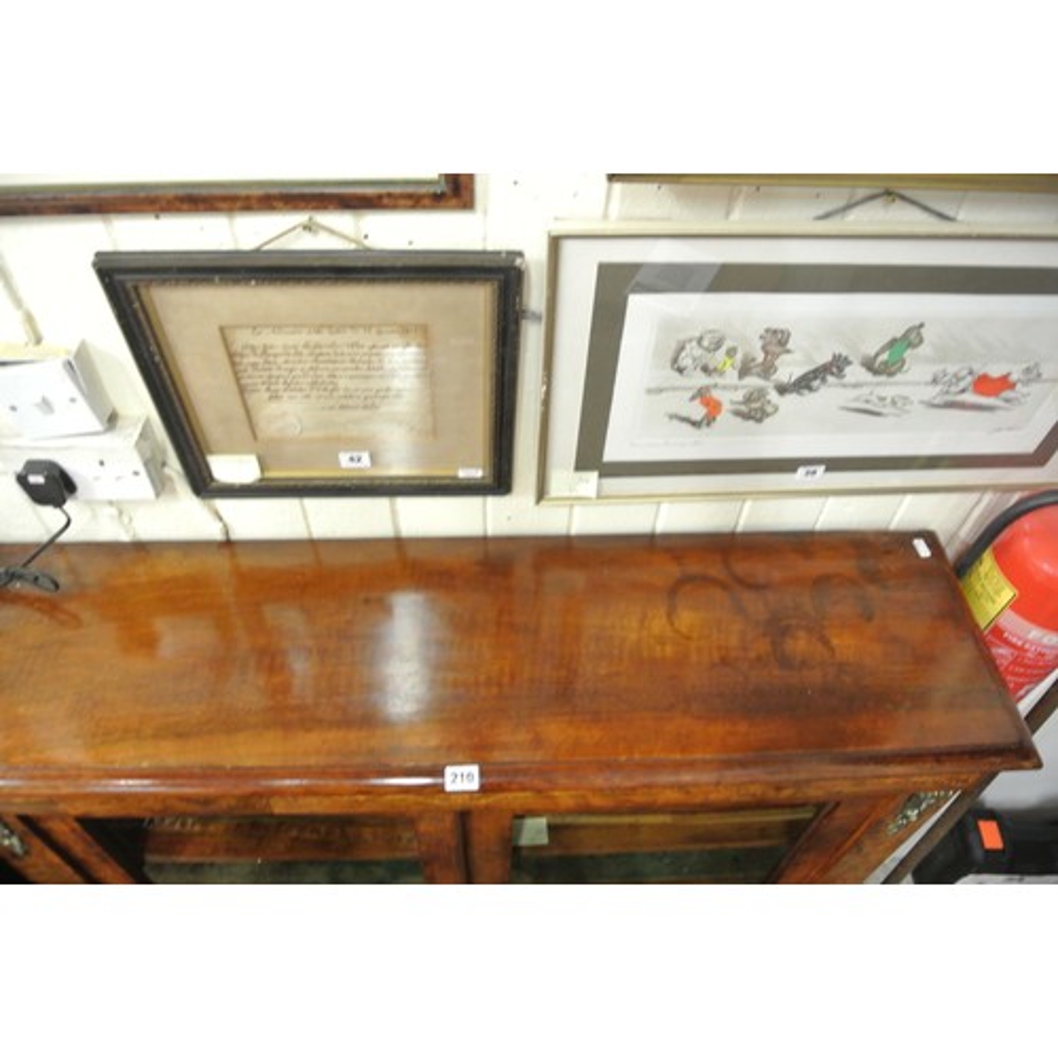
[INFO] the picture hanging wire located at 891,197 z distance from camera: 99.5 cm
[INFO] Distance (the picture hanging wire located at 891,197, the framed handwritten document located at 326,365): 66.0 cm
